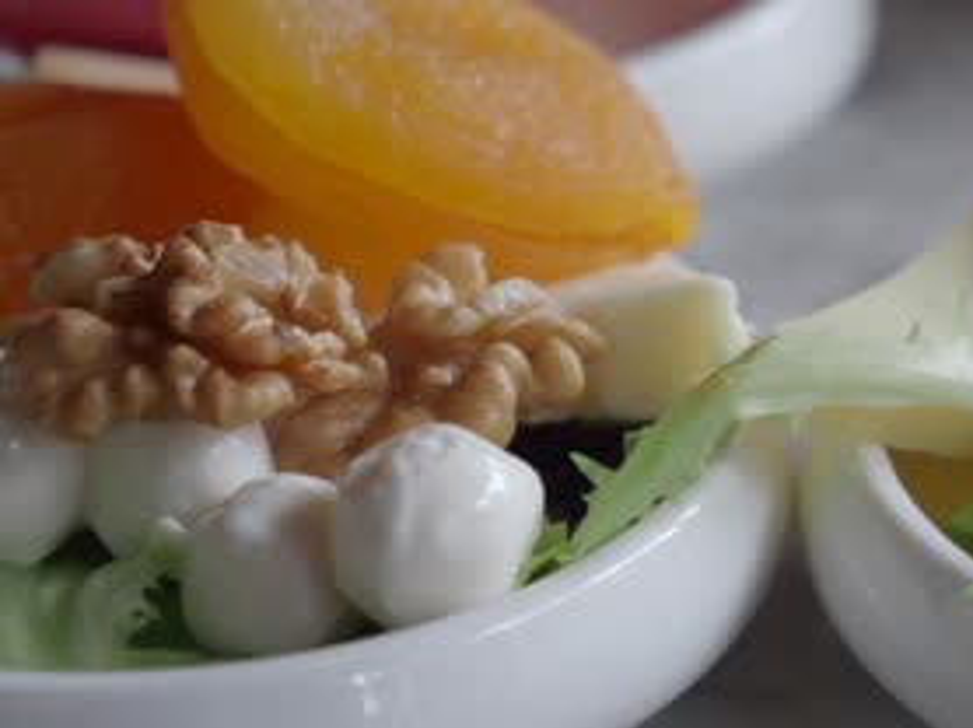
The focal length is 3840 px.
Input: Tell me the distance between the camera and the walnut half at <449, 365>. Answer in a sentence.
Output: The walnut half at <449, 365> is at a depth of 32.1 centimeters.
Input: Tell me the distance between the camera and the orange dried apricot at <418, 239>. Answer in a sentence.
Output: The orange dried apricot at <418, 239> is at a depth of 33.7 centimeters.
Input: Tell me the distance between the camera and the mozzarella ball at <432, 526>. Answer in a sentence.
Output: The mozzarella ball at <432, 526> is at a depth of 29.5 centimeters.
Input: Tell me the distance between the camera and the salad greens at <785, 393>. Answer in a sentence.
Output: The salad greens at <785, 393> are at a depth of 31.8 centimeters.
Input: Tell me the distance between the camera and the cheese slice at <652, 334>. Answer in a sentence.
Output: The cheese slice at <652, 334> is at a depth of 32.7 centimeters.
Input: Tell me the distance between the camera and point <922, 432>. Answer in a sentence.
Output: Point <922, 432> is at a depth of 32.4 centimeters.
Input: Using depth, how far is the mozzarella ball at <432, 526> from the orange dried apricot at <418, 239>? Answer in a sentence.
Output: Measured in 3D, the distance from the mozzarella ball at <432, 526> to the orange dried apricot at <418, 239> is 4.9 centimeters.
